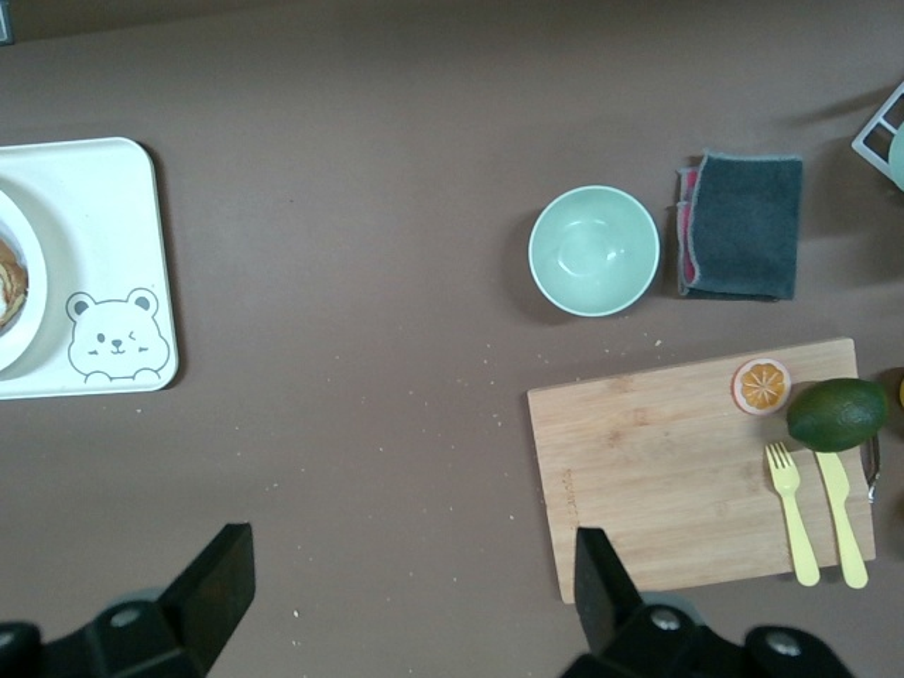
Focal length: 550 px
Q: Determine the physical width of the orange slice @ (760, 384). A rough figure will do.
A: Close to 6 centimeters.
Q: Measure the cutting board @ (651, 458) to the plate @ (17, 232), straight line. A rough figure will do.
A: Looks like 71 centimeters.
